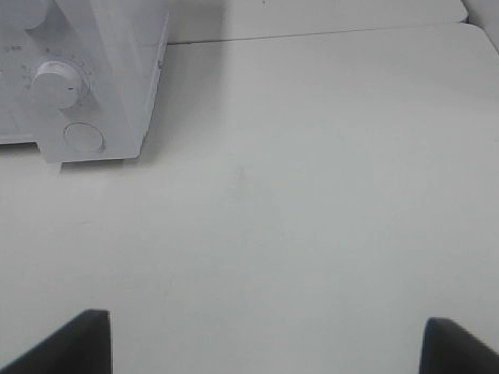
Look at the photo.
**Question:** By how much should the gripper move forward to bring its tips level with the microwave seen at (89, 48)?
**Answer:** 366 mm

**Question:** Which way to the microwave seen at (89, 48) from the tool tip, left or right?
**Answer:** left

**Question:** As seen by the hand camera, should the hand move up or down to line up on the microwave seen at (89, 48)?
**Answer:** up

